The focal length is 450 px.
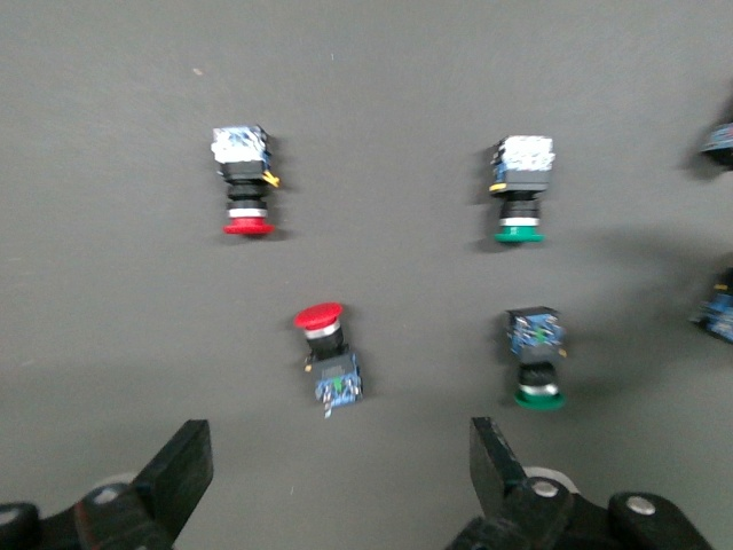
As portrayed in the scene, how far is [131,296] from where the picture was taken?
0.359 meters

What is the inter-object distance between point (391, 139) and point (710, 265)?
28.5 centimetres

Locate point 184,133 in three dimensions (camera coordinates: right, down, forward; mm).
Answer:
(-143, -113, 341)

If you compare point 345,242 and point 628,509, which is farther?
point 345,242

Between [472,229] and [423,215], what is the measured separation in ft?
0.136

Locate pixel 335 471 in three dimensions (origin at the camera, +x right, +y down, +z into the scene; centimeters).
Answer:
(-3.1, 16.8, 38.8)

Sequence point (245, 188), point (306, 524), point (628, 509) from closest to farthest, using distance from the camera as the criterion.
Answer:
point (628, 509), point (245, 188), point (306, 524)

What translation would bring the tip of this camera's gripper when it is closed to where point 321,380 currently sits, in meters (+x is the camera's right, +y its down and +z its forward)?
(-0.027, 0.016, 0.179)

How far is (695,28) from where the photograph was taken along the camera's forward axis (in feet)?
1.109

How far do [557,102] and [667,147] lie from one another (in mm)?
97

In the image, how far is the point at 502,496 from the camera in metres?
0.114

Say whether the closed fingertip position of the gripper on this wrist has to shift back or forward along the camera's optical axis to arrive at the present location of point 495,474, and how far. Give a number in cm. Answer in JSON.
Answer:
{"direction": "back", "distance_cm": 4.6}

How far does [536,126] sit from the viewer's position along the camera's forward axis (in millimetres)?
347

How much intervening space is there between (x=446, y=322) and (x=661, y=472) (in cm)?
24.2

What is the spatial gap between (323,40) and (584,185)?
0.233m

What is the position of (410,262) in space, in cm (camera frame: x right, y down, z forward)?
(3.3, -1.4, 36.1)

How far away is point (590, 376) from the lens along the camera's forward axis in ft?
1.243

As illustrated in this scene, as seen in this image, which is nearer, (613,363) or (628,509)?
(628,509)

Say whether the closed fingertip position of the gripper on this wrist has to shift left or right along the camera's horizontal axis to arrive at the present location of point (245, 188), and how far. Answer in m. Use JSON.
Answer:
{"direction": "left", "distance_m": 0.080}

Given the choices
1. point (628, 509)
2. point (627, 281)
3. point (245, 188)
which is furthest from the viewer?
point (627, 281)

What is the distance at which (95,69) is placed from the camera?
332 mm

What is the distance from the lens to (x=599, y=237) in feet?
1.185

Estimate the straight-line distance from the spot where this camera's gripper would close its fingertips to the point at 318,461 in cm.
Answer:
24.4

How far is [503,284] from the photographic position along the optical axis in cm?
36.5

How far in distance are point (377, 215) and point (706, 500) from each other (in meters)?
0.392

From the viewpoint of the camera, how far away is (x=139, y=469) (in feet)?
1.254
